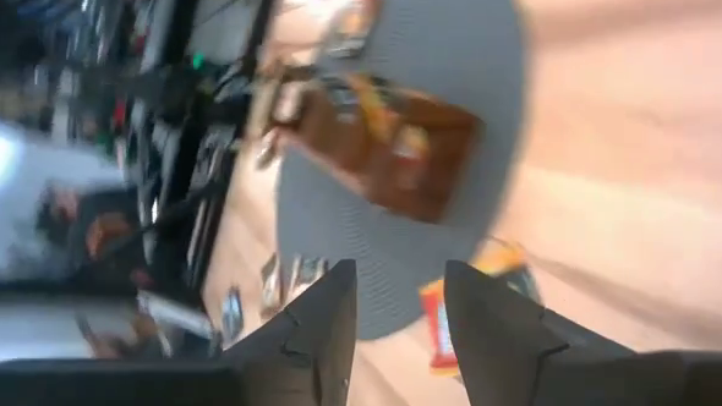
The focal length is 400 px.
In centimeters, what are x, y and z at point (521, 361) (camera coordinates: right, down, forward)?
(2.7, 2.6, 6.5)

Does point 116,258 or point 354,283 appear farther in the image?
point 116,258

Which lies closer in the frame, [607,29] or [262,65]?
[607,29]

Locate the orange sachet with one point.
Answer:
(441, 323)

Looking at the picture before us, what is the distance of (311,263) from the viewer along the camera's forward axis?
0.417m

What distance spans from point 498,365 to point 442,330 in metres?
0.197

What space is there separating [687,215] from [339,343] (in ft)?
0.556

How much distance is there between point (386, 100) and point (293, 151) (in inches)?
10.86

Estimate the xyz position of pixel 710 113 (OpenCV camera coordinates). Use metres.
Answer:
(0.148, -0.038, 0.164)

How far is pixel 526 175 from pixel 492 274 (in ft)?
0.205

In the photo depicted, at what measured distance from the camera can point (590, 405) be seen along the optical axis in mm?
49

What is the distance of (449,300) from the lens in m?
0.102

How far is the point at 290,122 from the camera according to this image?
1.415 feet

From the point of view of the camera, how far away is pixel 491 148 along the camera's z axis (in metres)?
0.254

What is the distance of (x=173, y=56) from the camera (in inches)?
36.98

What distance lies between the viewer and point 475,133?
267 millimetres

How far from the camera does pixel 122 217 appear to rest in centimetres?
211.6

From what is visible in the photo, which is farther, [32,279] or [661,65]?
[32,279]
